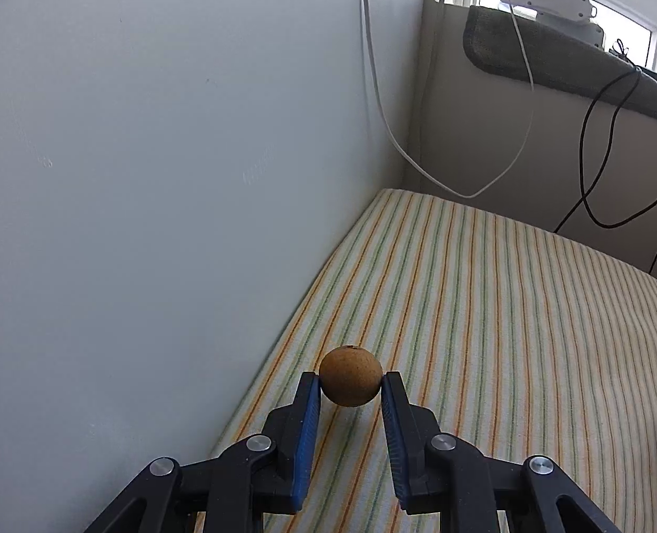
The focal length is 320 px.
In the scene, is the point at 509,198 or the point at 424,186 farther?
the point at 424,186

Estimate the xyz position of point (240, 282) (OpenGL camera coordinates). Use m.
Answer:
(-0.032, -0.005, -0.114)

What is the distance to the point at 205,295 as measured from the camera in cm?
9.7

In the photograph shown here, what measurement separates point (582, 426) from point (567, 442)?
15 millimetres

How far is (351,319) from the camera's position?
170 mm

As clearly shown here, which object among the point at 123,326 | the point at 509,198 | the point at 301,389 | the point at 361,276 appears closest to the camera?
the point at 123,326

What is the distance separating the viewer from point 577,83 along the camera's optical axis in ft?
0.779

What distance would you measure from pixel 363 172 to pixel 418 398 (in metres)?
0.157

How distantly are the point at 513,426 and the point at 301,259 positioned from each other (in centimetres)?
13.3

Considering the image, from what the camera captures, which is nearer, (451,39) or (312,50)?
(312,50)

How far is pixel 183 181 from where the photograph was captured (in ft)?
0.250

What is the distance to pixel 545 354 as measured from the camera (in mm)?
146

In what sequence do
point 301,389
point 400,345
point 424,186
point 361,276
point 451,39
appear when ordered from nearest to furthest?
point 301,389
point 400,345
point 361,276
point 451,39
point 424,186

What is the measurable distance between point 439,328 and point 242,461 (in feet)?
0.417

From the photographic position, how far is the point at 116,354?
6.5 centimetres

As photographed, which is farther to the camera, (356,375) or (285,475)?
(356,375)

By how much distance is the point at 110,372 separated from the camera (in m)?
0.063

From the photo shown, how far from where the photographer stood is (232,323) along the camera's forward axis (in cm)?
11.5

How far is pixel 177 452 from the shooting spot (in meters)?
0.092

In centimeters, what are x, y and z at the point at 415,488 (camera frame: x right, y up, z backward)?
(2.0, -5.2, -6.1)

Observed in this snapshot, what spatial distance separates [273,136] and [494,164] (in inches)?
13.03

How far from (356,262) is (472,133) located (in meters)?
0.258

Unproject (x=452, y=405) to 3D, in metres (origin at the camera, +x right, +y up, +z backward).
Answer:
(0.057, -0.063, -0.129)
